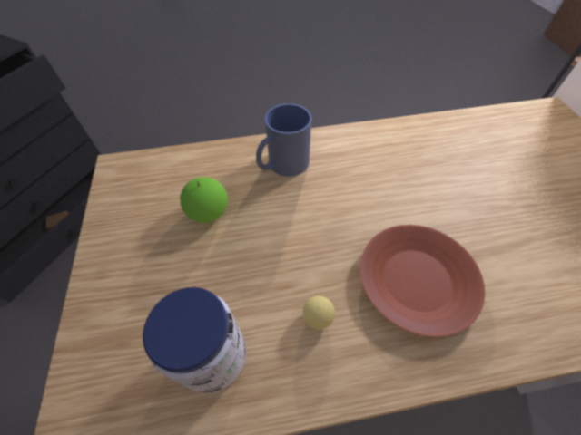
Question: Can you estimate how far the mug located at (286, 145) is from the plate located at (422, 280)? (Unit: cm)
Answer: 29.8 cm

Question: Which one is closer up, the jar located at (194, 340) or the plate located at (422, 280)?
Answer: The jar

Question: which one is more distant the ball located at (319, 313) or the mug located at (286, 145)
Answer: The mug

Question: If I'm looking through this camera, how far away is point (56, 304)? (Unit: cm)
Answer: 116.8 cm

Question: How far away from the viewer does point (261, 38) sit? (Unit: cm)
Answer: 225.1 cm

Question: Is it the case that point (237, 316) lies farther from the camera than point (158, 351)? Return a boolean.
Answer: True

